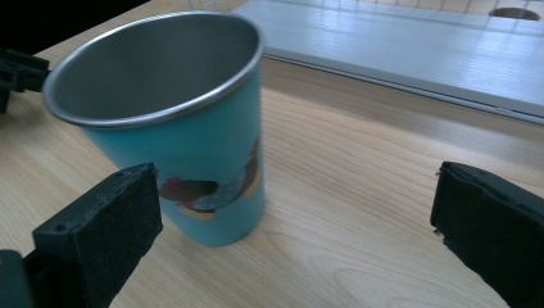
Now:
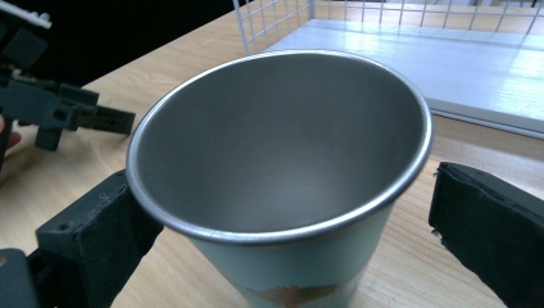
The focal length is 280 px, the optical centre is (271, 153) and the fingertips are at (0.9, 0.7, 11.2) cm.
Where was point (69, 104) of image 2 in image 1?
[15, 66]
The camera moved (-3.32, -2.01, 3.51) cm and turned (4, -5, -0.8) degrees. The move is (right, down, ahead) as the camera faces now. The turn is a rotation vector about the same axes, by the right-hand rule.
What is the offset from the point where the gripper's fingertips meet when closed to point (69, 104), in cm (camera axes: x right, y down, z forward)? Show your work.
In image 1: (15, 66)
Lens distortion: small
Corrected for the turn = (15, 66) rotated by (-4, 5, 0.8) degrees = (62, 89)
Parallax in y = 89 - 104 = -15 px
Pixels from centre = 89 - 153 = -64 px
Depth = (focal length * move down - pixels from centre * move ahead) / parallax = (280 * (-2.01) - (-64) * 3.51) / (-15) = (-562.8 - (-224.64)) / (-15) = -338.16 / (-15) = 22.5 cm
Right of the camera ≈ -16.4 cm
Down from the camera ≈ -4.0 cm
Offset = (right, down, depth) - fingertips = (-16.4, -4.0, 22.5) - (0.9, 0.7, 11.2) = (-17.3, -4.7, 11.3) cm
Would the fingertips close on that exact spot? no
